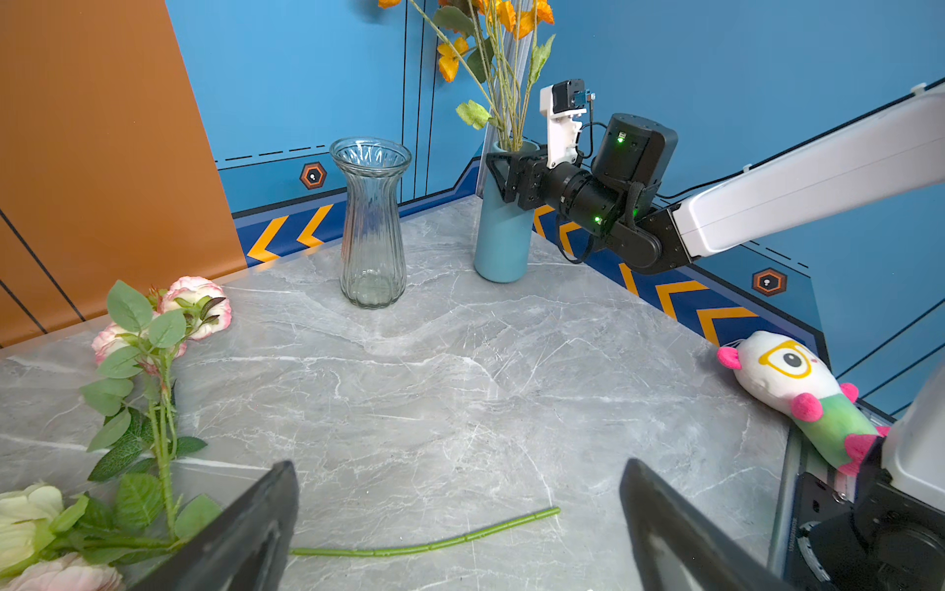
Looking down the gripper's axis, how far ahead of the tips is the flower stem near 464,538? Reply in plain English.

12.3 centimetres forward.

Does the leaf near 129,306 lie left or right of the jaws? Reply in plain English.

Hmm, left.

In the end effector frame, what up/down move lines me up with the flower stem near 464,538? Reply in plain English.

25.4 centimetres down in the tool frame.

If the hand keeps moving straight where it points, how far until the fingertips are level with the leaf near 129,306? Reply in plain English.

Roughly 25.1 centimetres ahead of the tips.

What lateral offset do the fingertips have to make up to be aligned with the flower stem near 464,538? Reply in plain English.

Approximately 0.6 centimetres to the right.

